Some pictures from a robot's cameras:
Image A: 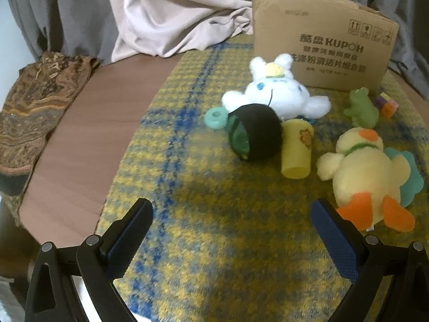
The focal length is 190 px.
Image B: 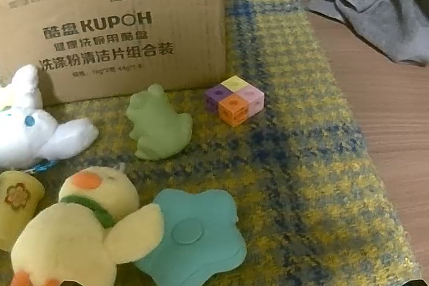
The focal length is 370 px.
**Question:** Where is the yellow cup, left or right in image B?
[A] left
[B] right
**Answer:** [A] left

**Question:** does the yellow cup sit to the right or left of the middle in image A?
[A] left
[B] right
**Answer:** [B] right

